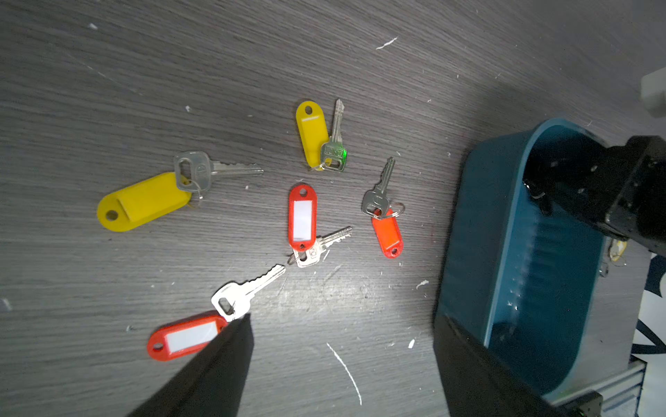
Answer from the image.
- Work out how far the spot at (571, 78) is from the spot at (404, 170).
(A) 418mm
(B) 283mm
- (B)
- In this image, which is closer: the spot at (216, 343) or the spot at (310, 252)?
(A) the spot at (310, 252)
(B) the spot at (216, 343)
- (B)
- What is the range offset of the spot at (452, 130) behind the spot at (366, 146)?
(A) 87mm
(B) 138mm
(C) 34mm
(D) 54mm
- (C)
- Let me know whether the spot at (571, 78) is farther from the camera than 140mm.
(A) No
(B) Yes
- (B)
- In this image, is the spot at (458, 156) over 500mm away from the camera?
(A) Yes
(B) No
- (B)
